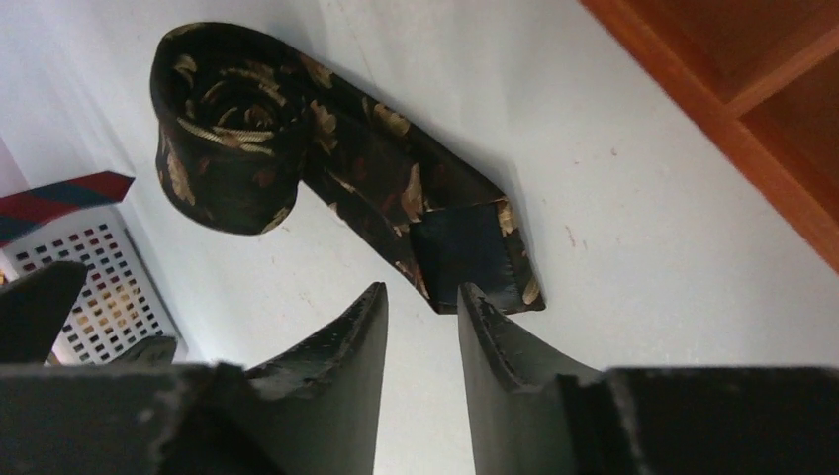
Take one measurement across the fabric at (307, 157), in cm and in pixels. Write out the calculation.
Actual size ≈ 16.2 cm
Endpoints: (152, 99), (520, 236)
Size in the image = √((520 − 152)² + (236 − 99)²) = 393 px
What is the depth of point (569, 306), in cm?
18.8
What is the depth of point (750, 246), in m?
0.140
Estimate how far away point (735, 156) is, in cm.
9.3
